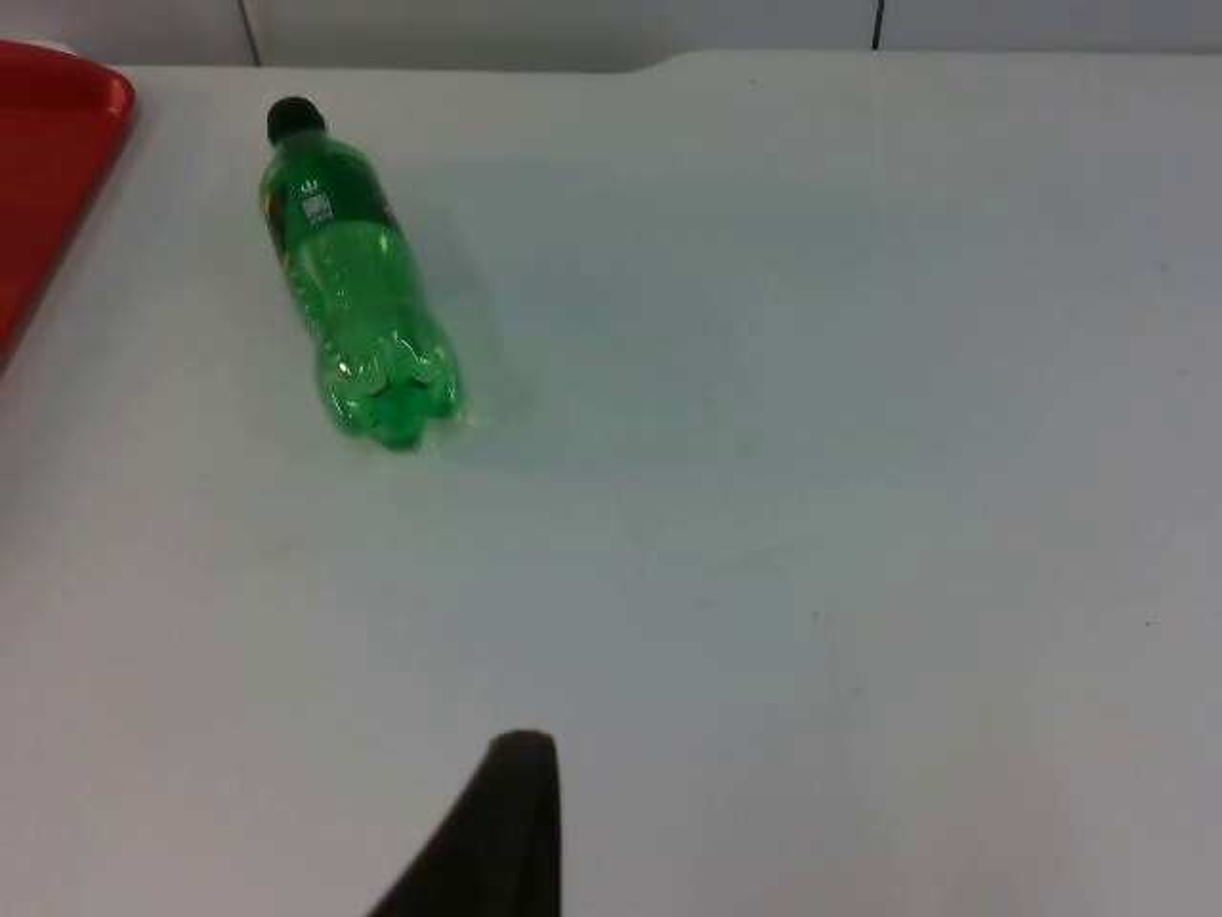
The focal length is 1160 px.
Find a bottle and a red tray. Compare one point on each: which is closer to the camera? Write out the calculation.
Bottle: pixel (384, 363), depth: about 50.0 cm
Red tray: pixel (65, 106), depth: about 70.5 cm
Compare the depths: 50.0 < 70.5
Answer: bottle
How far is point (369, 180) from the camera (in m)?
0.573
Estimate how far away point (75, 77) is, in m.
0.696
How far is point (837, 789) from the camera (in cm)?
41.9
